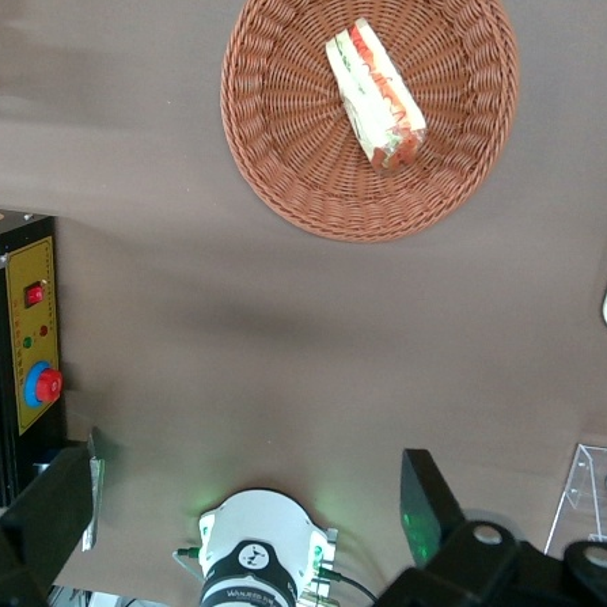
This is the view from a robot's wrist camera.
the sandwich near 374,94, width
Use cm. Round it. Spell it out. six centimetres
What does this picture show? A wrapped sandwich sits in a round woven basket on a grey surface, with a black and yellow control box at the left, part of a white robot at the bottom, and black gripper parts in the lower corners.
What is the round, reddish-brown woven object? A wicker basket
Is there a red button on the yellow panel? Yes, a round red one
